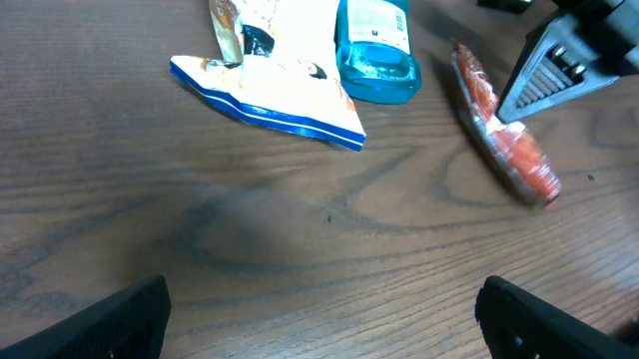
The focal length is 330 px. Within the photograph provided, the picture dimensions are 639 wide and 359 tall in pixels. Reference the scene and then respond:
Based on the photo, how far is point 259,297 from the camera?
20.4 cm

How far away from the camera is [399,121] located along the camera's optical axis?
29.5cm

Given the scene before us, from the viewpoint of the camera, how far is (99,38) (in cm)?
23.7

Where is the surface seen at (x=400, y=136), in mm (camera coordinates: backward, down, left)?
(-288, -39, -70)

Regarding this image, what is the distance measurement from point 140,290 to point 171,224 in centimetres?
12.7

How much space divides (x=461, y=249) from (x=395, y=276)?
0.217 feet

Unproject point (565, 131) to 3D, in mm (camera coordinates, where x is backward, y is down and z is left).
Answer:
(-363, -56, -275)

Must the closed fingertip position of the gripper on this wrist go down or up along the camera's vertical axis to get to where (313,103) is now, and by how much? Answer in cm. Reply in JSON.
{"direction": "up", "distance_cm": 8.9}

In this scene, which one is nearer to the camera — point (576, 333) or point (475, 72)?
point (576, 333)

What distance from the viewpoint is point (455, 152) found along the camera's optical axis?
301 millimetres

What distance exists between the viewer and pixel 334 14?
282mm

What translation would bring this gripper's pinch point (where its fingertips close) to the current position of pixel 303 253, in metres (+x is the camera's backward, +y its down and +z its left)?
(-0.127, 0.017, 0.012)

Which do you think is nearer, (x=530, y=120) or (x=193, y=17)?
(x=193, y=17)

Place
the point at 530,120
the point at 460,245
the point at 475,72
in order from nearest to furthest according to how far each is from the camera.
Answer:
the point at 460,245 → the point at 475,72 → the point at 530,120

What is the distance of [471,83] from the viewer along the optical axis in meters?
0.30

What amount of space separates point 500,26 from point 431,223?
0.990 feet

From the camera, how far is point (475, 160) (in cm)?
30.4

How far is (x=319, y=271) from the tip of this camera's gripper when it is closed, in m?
0.13

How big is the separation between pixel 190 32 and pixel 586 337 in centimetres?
29.8

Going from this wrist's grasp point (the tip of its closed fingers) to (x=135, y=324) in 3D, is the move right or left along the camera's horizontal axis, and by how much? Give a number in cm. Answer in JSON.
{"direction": "left", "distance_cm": 4.8}

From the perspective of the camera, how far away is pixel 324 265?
22.4 cm

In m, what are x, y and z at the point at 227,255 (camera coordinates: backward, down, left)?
(-0.208, 0.048, 0.061)

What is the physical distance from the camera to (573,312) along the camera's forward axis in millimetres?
272

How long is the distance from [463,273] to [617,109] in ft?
1.15

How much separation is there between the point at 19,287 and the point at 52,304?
0.02 m

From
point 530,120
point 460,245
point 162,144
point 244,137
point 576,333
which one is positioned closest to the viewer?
point 576,333

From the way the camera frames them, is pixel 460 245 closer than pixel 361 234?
No
